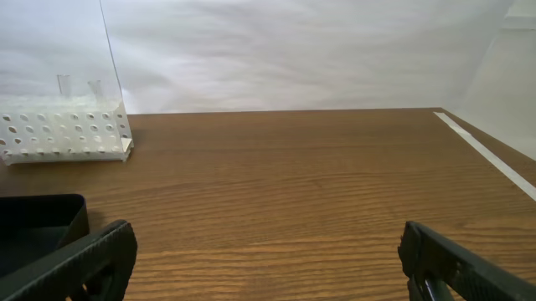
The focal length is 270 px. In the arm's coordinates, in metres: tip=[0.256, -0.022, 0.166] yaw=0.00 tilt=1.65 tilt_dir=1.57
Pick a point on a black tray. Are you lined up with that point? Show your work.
Black tray: at (43, 220)
Where the gripper would land, going straight down: below the picture
Offset right in the picture ≈ -0.263 m
Offset up in the picture ≈ 0.144 m
Picture right, in the arm's axes = (cos(yaw), sin(yaw)) = (cos(0.00), sin(0.00)) = (1.000, 0.000)
Picture up, in the arm's axes = (-sin(yaw), cos(yaw)) = (0.000, 1.000)
Move = offset right * picture right + offset up * picture up = -0.263 * (1.000, 0.000) + 0.144 * (0.000, 1.000) = (-0.263, 0.144) m
Target = tip + move = (0.256, -0.022) + (-0.263, 0.144) = (-0.007, 0.122) m
Distance to move = sqrt((-0.263)^2 + 0.144^2) = 0.300 m
Lined up (within 0.02 m)? 0.300 >= 0.02, so no
